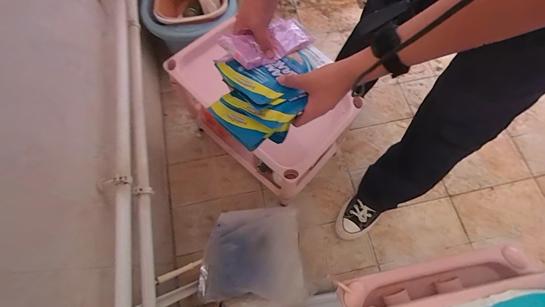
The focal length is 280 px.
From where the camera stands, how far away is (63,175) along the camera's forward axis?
457mm

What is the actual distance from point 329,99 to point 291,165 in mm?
249

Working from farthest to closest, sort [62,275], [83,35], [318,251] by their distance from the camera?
[318,251], [83,35], [62,275]

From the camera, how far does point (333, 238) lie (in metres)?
0.870

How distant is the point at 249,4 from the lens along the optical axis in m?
0.458

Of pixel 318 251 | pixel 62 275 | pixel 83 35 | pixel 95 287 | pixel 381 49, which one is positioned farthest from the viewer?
pixel 318 251

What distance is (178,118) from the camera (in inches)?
40.24

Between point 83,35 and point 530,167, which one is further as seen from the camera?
point 530,167

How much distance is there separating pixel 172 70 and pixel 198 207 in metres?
0.428

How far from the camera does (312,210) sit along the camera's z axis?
2.917 ft

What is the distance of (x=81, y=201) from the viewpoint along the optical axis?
0.491 metres

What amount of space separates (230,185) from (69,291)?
0.533 metres

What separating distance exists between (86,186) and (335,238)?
0.674 metres

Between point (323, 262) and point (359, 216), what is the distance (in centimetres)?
17.3

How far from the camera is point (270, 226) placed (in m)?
0.697

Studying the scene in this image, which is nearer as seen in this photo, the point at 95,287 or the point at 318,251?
the point at 95,287

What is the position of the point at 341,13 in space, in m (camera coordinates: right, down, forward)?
(0.291, -0.594, 1.200)

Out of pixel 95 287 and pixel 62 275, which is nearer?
pixel 62 275

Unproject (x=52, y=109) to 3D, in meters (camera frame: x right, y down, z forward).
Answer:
(-0.376, -0.074, 0.483)

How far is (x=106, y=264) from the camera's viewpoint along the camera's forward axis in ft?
1.676

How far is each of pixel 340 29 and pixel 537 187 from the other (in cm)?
88.4

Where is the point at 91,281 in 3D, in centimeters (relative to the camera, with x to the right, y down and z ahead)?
(-30.0, 21.2, 47.0)

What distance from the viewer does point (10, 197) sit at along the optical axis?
0.366m
